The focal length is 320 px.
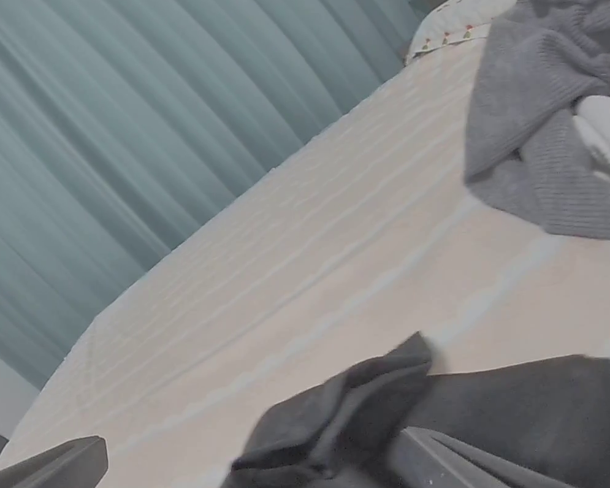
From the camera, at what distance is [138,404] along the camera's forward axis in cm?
30.1

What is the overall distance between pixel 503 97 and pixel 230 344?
305mm

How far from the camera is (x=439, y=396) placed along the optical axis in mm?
134

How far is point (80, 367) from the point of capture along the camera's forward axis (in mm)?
627

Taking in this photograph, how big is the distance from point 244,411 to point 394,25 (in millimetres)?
1537

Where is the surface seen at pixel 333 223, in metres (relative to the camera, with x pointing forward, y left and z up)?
(0.378, -0.033, 0.024)

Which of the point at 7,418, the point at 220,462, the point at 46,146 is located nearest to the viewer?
the point at 220,462

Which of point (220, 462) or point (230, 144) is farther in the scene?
point (230, 144)

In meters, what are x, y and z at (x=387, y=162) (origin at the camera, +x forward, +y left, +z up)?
(0.421, -0.111, 0.108)

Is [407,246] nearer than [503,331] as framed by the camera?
No

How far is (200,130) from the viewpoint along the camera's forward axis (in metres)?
1.23

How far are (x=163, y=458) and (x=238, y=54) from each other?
132.6 centimetres

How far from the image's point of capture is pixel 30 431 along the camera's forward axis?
19.07 inches

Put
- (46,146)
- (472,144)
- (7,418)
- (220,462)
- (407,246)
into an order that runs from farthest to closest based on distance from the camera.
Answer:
(7,418)
(46,146)
(407,246)
(472,144)
(220,462)

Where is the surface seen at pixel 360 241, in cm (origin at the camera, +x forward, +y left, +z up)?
(30.4, -5.2, 0.2)

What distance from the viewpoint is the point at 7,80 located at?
98.3 cm

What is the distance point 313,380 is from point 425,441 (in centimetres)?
11.7

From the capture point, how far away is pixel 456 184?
0.903ft

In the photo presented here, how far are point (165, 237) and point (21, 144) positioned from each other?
0.86 m

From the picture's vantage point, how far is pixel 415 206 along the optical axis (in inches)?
11.50

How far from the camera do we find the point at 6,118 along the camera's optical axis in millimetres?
1043

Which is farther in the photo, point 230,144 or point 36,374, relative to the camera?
point 36,374

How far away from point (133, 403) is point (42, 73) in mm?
1512
